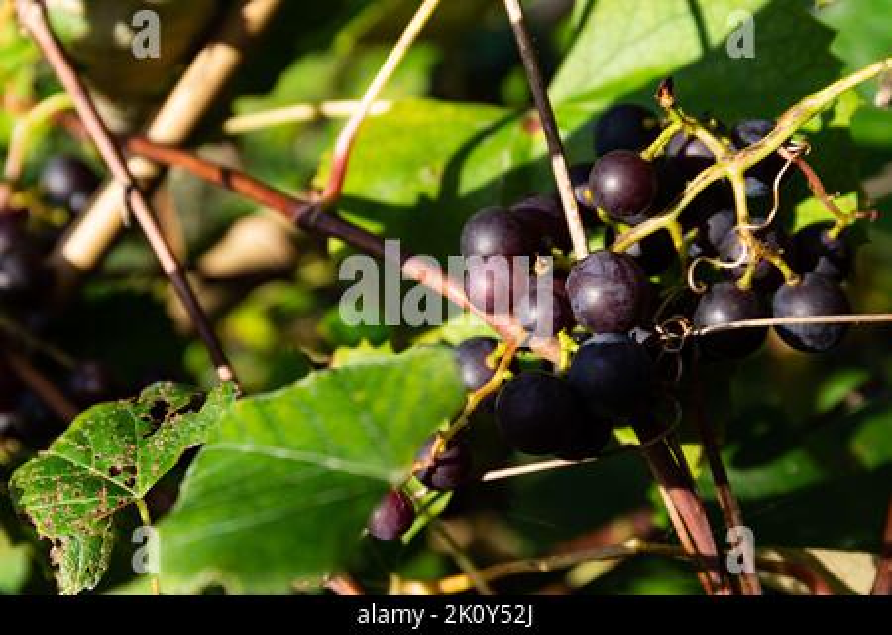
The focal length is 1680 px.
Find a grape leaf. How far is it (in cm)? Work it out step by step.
Position in the image: (302, 471)
Edges: (163, 586), (448, 356)
Span in pixels = √((448 - 163)² + (586 - 356)²) = 366 px
Physical span ≈ 5.8 cm
Depth = focal length × physical span / span in pixels = 1680 × 5.8 / 366 = 26.6 cm
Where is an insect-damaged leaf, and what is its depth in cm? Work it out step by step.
Position in the image: (110, 471)
Edges: (44, 536), (223, 385)
Span in pixels = √((223 - 44)² + (536 - 385)²) = 234 px
Physical span ≈ 4.4 cm
Depth = focal length × physical span / span in pixels = 1680 × 4.4 / 234 = 31.6 cm
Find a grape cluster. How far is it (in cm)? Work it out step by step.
Position in the image: (631, 286)
Edges: (373, 532), (781, 179)
Span in pixels = √((781 - 373)² + (532 - 179)²) = 540 px
Physical span ≈ 10.1 cm
Depth = focal length × physical span / span in pixels = 1680 × 10.1 / 540 = 31.4 cm
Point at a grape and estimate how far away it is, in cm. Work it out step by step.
Position in the image: (538, 413)
Edges: (496, 401), (583, 423)
Span in pixels = √((583 - 496)² + (423 - 401)²) = 90 px
Physical span ≈ 1.6 cm
Depth = focal length × physical span / span in pixels = 1680 × 1.6 / 90 = 29.9 cm
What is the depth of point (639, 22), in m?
0.396
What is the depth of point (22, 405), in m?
0.411
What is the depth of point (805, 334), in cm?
32.0
